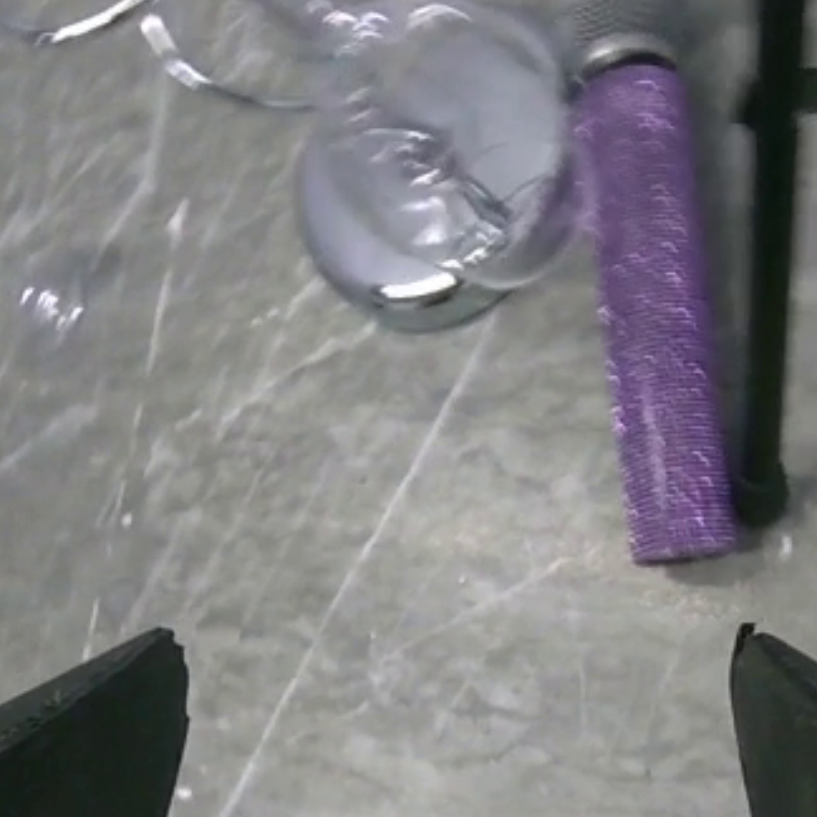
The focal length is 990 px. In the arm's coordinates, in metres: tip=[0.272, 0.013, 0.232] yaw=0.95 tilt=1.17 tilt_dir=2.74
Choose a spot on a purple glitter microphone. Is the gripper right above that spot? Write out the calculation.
Purple glitter microphone: pixel (629, 6)
Spot straight below the gripper: (782, 723)
Offset right in the picture: about -0.027 m
Offset up in the picture: about 0.259 m
Picture right, in the arm's axes = (cos(yaw), sin(yaw)) = (cos(0.95), sin(0.95)) = (0.582, 0.813)
Picture up, in the arm's axes = (-sin(yaw), cos(yaw)) = (-0.813, 0.582)
Move = offset right * picture right + offset up * picture up = -0.027 * (0.582, 0.813) + 0.259 * (-0.813, 0.582) = (-0.226, 0.129) m
Target = tip + move = (0.272, 0.013) + (-0.226, 0.129) = (0.046, 0.142) m
Distance to move = sqrt((-0.226)^2 + 0.129^2) = 0.260 m
Lined up (within 0.02 m)? 0.260 >= 0.02, so no
